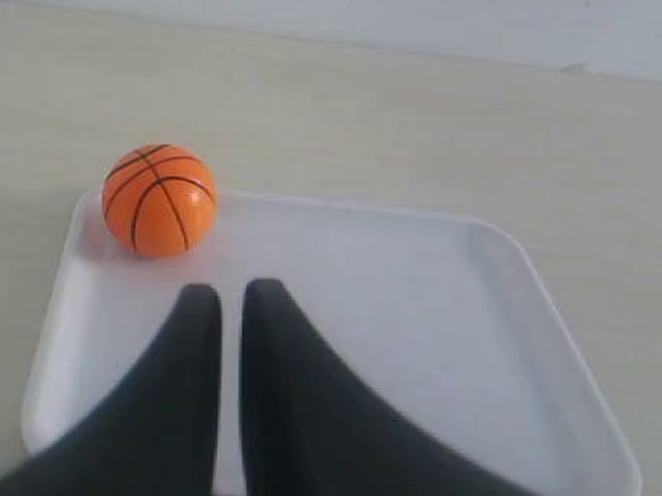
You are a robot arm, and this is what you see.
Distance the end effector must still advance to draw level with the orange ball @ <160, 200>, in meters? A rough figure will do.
about 0.24 meters
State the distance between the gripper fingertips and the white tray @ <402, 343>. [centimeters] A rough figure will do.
about 28 centimeters
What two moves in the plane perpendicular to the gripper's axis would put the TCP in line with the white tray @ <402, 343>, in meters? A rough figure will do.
right 0.08 meters; down 0.14 meters
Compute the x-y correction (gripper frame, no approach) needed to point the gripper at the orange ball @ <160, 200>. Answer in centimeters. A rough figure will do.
left 4 centimeters; down 7 centimeters
